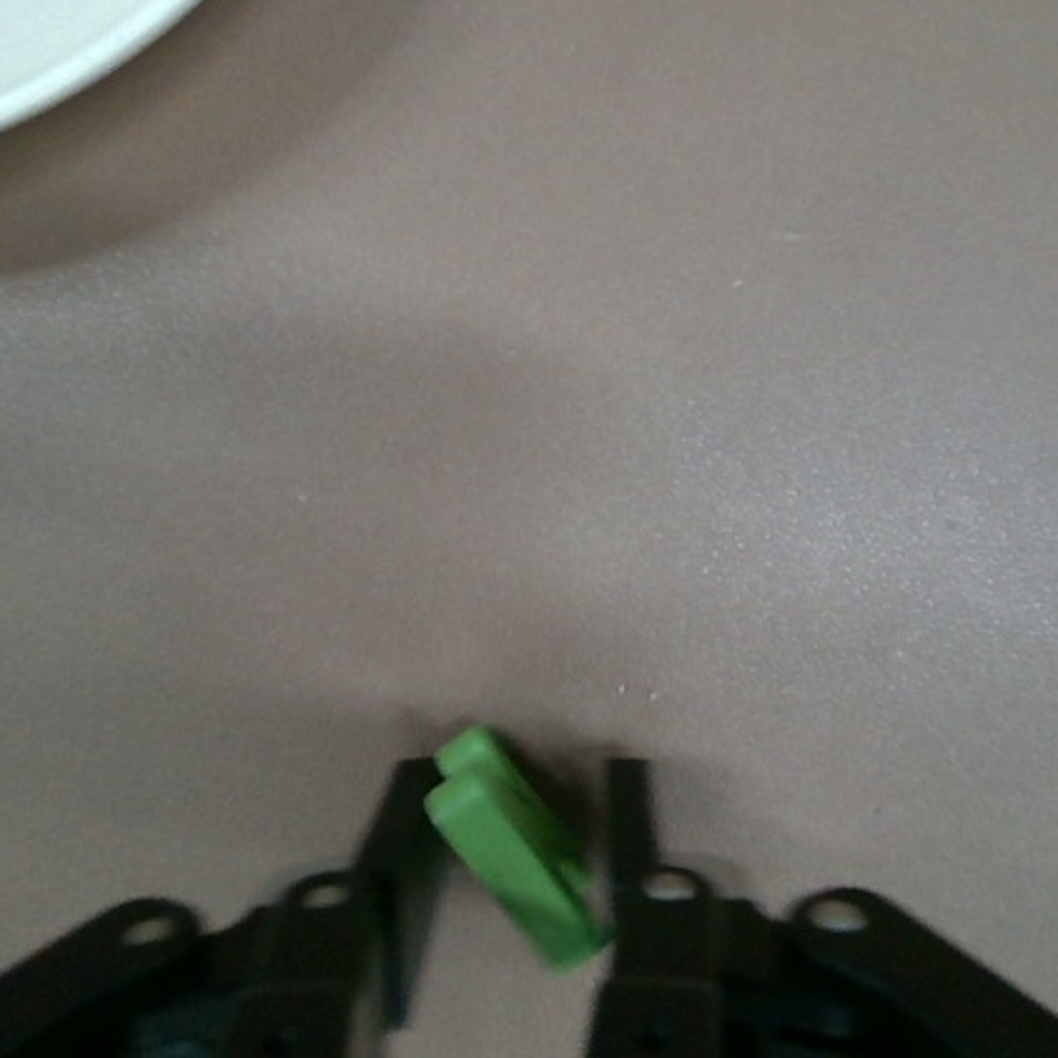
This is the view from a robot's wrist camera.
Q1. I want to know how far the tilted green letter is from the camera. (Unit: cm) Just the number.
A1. 13.7

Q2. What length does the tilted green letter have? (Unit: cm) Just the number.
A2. 3.7

